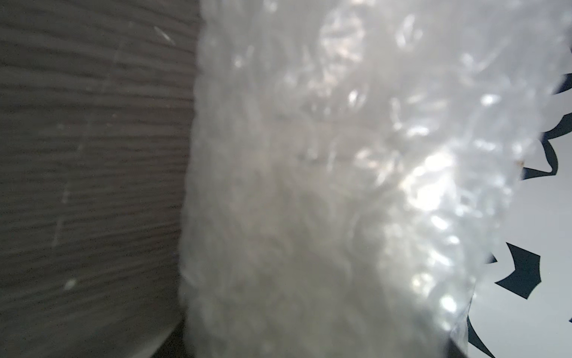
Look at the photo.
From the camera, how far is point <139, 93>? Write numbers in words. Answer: sixty-five millimetres
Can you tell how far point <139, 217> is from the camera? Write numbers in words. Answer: seventy-six millimetres
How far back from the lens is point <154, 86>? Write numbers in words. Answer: sixty-seven millimetres
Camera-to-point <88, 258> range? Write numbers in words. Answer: seventy-two millimetres
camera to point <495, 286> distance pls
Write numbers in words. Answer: five hundred sixty-nine millimetres
